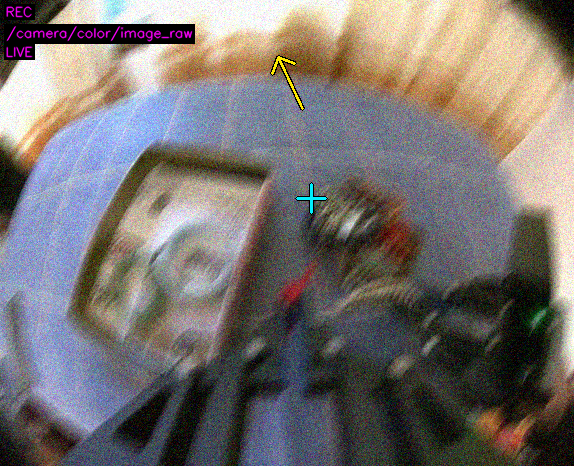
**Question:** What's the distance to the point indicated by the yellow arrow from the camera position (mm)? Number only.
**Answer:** 484

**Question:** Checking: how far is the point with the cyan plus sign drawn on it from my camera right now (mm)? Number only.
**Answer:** 229

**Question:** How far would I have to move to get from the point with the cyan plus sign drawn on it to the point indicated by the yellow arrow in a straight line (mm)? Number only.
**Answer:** 584

